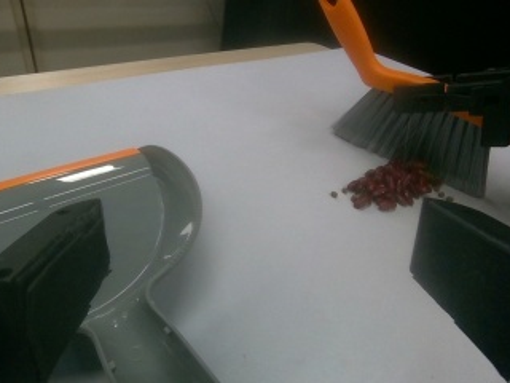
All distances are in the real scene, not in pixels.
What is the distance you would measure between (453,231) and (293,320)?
0.12 metres

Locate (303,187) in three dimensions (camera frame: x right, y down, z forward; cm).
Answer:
(3.8, -0.3, 28.1)

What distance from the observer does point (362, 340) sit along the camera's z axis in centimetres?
18.4

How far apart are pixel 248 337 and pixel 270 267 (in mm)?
49

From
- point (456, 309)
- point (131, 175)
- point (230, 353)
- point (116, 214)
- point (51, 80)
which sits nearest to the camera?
point (456, 309)

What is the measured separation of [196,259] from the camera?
0.20 meters

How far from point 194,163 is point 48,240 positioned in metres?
0.22

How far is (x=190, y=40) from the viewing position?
1.57 metres

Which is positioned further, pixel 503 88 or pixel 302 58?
pixel 302 58

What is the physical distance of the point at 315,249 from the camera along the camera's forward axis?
0.750ft

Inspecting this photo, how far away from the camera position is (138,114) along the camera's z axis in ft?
1.07

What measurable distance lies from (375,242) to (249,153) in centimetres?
12.8

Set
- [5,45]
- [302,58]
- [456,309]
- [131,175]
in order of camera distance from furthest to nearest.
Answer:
1. [5,45]
2. [302,58]
3. [131,175]
4. [456,309]

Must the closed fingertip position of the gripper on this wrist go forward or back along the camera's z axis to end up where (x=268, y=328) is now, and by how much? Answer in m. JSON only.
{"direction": "forward", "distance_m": 0.065}

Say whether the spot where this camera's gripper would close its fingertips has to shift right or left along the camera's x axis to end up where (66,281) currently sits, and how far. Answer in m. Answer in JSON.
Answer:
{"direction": "left", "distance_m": 0.039}

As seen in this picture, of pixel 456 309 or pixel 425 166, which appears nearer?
pixel 456 309

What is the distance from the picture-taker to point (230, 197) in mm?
255

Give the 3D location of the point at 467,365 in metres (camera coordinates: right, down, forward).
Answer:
(0.107, 0.088, 0.185)

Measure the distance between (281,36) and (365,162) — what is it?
1180mm

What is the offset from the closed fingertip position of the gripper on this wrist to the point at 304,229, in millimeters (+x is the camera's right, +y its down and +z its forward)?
(34, 19, 130)

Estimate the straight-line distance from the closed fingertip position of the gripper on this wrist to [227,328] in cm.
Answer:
8.8

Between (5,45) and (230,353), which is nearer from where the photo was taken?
(230,353)

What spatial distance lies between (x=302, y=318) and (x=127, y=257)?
0.337ft

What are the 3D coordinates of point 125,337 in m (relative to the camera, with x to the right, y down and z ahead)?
(-0.053, 0.060, 0.136)

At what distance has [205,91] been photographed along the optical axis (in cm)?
39.7

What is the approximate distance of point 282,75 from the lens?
1.587 feet

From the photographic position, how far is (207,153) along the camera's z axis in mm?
296
